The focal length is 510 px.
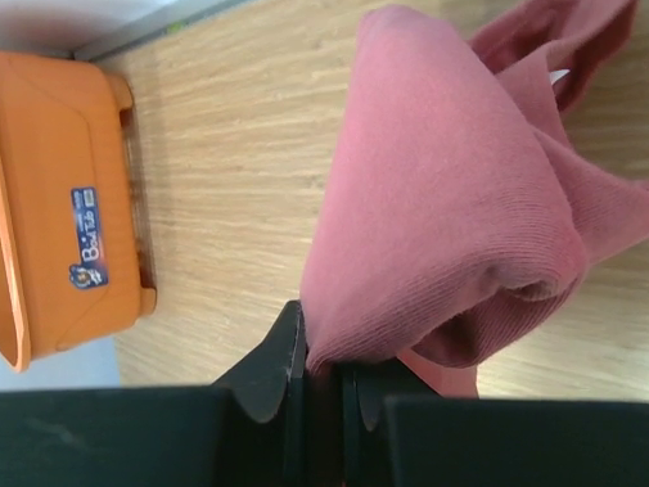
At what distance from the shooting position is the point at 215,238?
55.8 centimetres

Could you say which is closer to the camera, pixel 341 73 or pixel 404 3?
pixel 404 3

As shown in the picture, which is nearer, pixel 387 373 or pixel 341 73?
pixel 387 373

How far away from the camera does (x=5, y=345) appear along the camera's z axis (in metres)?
0.682

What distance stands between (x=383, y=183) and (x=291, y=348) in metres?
0.045

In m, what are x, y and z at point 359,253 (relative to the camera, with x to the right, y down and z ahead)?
(0.008, 0.002, 0.112)

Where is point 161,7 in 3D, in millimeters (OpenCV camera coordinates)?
(-181, -263, 561)

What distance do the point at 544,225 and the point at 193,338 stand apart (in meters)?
0.589

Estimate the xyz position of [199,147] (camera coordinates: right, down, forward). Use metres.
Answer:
(-0.135, -0.105, 0.549)

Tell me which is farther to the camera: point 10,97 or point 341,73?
point 10,97

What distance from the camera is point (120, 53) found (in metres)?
0.638

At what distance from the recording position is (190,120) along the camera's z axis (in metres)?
0.552

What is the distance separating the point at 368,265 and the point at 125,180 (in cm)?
59.2

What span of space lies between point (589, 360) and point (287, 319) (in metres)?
0.252

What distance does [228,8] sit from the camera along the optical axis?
0.477 m

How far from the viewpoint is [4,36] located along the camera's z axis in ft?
2.156

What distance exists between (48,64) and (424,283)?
2.040 ft

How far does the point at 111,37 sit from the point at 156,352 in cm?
42.6

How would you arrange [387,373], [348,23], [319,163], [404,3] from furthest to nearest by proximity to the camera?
1. [319,163]
2. [348,23]
3. [404,3]
4. [387,373]

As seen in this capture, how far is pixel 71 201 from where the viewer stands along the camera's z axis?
585 mm

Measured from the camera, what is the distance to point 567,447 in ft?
0.104

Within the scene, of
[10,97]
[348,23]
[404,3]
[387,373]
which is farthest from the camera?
[10,97]

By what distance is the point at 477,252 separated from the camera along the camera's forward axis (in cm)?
9.3
